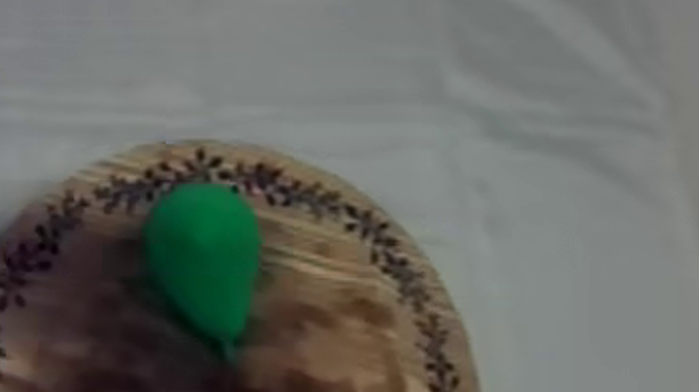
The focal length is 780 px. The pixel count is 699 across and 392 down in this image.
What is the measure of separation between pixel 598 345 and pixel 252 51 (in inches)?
11.86

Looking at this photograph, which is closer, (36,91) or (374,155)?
(36,91)

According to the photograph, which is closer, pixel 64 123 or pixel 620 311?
pixel 64 123

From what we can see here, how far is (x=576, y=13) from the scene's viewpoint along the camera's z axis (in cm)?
59.1

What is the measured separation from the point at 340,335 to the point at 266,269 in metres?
0.057

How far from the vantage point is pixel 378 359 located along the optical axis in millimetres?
447

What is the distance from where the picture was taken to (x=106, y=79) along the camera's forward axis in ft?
1.439

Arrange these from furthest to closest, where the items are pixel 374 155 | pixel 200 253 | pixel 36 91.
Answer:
pixel 374 155
pixel 36 91
pixel 200 253

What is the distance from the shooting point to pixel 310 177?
0.463 m

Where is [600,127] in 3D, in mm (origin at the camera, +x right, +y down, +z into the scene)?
(187, -54, 564)

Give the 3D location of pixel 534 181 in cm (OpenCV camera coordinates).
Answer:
(12.7, -1.1, 52.6)

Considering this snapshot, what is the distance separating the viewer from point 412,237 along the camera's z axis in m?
0.479

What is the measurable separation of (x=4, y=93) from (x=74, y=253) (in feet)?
0.338

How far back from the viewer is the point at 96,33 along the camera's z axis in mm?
444

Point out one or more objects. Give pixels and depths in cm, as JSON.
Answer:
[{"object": "pear", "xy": [204, 257], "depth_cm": 38.1}]

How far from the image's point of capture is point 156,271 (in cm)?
39.1

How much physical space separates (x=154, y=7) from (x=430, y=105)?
19.2 cm

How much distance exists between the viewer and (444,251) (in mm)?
486
